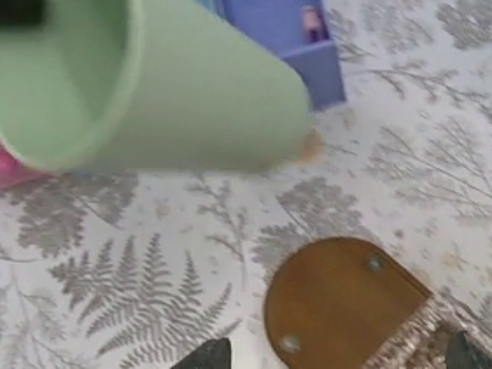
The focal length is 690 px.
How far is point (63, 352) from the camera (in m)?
0.504
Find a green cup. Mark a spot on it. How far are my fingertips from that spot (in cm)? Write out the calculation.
Where the fingertips would meet: pixel (337, 353), depth ≈ 14.9 cm
Green cup: pixel (135, 81), depth ≈ 23.1 cm
Forward = object depth - fingertip depth = 23.1 - 14.9 = 8.2 cm
Right of the fingertips ≈ -6.9 cm
Down from the fingertips ≈ -8.1 cm
Total distance = √(forward² + right² + down²) = √(8.2² + (-6.9)² + (-8.1)²) = 13.4 cm
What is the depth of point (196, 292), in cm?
50.5
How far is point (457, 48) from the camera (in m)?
0.537
